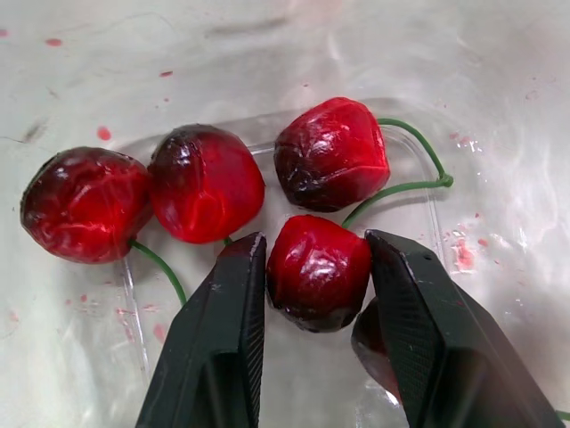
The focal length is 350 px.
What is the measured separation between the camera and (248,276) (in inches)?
3.01

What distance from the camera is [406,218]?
0.12 metres

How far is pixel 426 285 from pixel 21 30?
0.14 m

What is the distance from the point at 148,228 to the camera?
11.0 cm

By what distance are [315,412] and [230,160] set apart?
84 mm

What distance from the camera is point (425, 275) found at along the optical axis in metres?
0.07

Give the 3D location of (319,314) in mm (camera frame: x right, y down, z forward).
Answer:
(8, 25, 87)

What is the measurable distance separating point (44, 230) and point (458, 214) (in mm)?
122

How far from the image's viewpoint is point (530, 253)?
113mm

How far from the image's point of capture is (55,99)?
110 mm

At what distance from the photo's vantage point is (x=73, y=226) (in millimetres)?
90

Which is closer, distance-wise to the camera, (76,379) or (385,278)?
(385,278)

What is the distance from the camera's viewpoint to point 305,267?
0.09 meters

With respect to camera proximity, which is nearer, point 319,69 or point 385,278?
point 385,278

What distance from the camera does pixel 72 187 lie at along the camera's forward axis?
8.8 cm

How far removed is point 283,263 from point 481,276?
0.07 m

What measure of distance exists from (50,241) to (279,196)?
65 mm

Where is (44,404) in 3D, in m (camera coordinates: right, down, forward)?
(-0.076, 0.059, 0.109)

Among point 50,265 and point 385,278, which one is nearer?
point 385,278

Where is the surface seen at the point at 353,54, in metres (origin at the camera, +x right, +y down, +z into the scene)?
(0.022, -0.053, 0.114)

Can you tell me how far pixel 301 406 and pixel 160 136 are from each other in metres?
0.10
